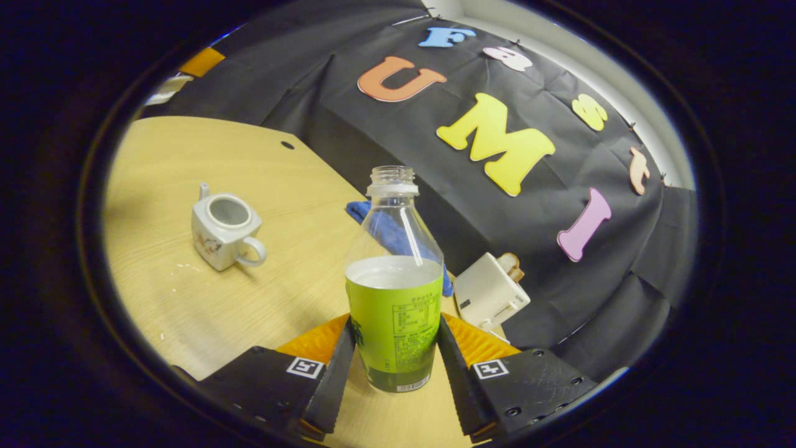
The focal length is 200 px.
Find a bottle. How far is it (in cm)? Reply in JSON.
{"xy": [393, 263], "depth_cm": 10.1}
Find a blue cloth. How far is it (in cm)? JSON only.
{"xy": [385, 229], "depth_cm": 10.8}
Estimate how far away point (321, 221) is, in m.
0.395
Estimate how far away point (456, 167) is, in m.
0.607
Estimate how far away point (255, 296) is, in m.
0.165
